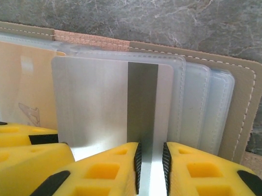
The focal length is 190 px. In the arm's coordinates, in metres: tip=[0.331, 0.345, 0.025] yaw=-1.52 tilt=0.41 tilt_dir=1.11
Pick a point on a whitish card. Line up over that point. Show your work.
Whitish card: pixel (93, 100)
Spot straight below the gripper: (153, 149)
Gap right in the picture: about -0.028 m
Gap up in the picture: about 0.024 m
Picture right, in the arm's axes = (cos(yaw), sin(yaw)) = (cos(-1.52), sin(-1.52)) = (0.051, -0.999)
Picture up, in the arm's axes = (-sin(yaw), cos(yaw)) = (0.999, 0.051)
Move = gap right * picture right + gap up * picture up = -0.028 * (0.051, -0.999) + 0.024 * (0.999, 0.051) = (0.023, 0.029) m
New position = tip + move = (0.331, 0.345) + (0.023, 0.029) = (0.354, 0.374) m
Length of the move = sqrt(0.023^2 + 0.029^2) = 0.037 m
Lined up before the move (within 0.02 m)? 0.037 >= 0.02, so no
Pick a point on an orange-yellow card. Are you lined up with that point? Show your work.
Orange-yellow card: pixel (19, 81)
Spot straight below the gripper: (153, 149)
Gap right in the picture: about -0.082 m
Gap up in the picture: about 0.028 m
Picture right, in the arm's axes = (cos(yaw), sin(yaw)) = (cos(-1.52), sin(-1.52)) = (0.051, -0.999)
Picture up, in the arm's axes = (-sin(yaw), cos(yaw)) = (0.999, 0.051)
Move = gap right * picture right + gap up * picture up = -0.082 * (0.051, -0.999) + 0.028 * (0.999, 0.051) = (0.024, 0.083) m
New position = tip + move = (0.331, 0.345) + (0.024, 0.083) = (0.355, 0.428) m
Length of the move = sqrt(0.024^2 + 0.083^2) = 0.086 m
Lined up (within 0.02 m)? 0.086 >= 0.02, so no
